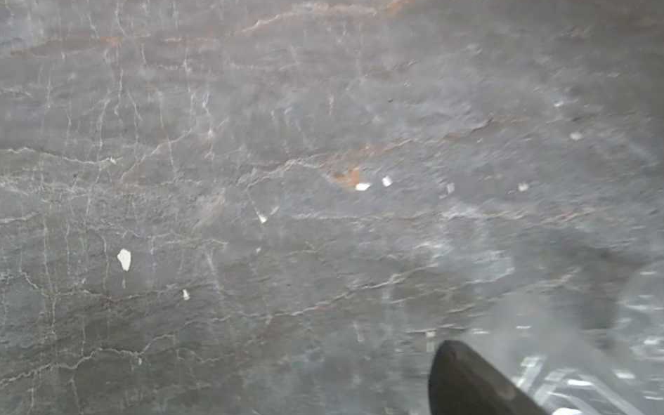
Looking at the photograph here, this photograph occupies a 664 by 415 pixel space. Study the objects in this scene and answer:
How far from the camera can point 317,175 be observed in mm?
269

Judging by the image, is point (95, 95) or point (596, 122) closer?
point (95, 95)

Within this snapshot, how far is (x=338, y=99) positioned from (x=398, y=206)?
0.07 m

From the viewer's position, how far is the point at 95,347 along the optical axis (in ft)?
0.65

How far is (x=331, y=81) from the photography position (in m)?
0.31

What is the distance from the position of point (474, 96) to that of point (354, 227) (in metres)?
0.13

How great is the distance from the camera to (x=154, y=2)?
318 mm

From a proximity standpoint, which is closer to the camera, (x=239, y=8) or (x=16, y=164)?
(x=16, y=164)

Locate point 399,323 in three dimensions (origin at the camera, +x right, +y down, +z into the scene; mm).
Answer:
(25, 45, 237)

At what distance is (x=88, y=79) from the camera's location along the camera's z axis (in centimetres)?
26.7

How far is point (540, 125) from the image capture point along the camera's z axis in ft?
1.07

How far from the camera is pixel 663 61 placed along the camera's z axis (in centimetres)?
38.2

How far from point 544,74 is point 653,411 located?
7.50 inches

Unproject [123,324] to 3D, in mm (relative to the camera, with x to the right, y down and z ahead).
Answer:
(-92, 49, 204)

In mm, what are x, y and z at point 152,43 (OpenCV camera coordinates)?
(-121, -104, 296)

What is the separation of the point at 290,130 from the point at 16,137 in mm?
161

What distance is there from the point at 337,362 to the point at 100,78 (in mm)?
204

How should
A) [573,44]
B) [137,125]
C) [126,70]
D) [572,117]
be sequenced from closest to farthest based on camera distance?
[137,125] → [126,70] → [572,117] → [573,44]

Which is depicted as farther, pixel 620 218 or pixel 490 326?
pixel 620 218

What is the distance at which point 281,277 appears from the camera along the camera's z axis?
0.23 meters

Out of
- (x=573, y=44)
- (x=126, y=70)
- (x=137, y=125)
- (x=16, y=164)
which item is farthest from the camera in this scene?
(x=573, y=44)

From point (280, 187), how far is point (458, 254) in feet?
0.30

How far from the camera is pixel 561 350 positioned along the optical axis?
250mm
